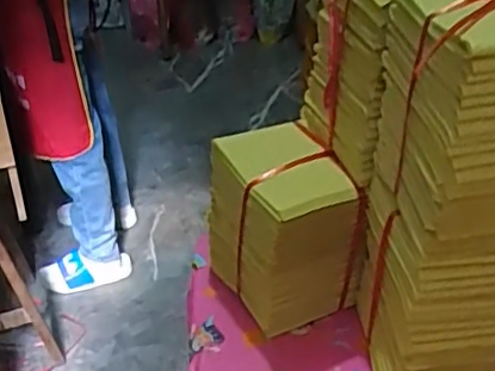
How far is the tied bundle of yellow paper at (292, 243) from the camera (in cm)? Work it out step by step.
Endpoints: (279, 124), (278, 335)
Real span ≈ 19.0 cm
Span in pixels = sqrt((279 - 278)^2 + (335 - 124)^2) = 211 px
Focal length ≈ 720 px
Distance = focal length * real span / span in pixels = 720 * 19.0 / 211 = 64.8 cm
